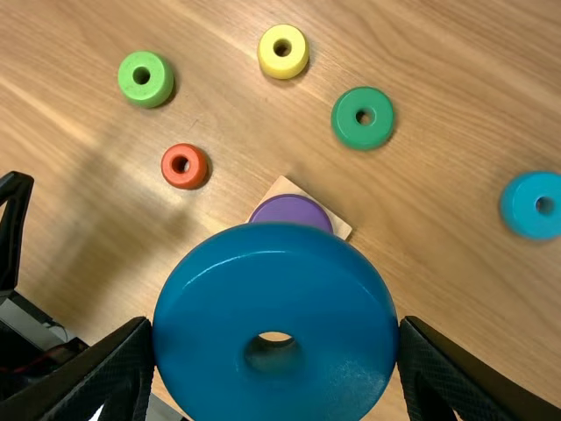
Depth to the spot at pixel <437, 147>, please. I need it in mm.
Around 325 millimetres.
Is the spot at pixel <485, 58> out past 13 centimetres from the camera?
Yes.
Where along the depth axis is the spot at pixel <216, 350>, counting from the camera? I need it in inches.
Around 3.4 inches.
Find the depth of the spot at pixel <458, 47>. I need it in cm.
Around 32.1 centimetres.
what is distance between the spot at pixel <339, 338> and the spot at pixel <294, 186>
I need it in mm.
Around 237 millimetres.
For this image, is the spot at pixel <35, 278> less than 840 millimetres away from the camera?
Yes.
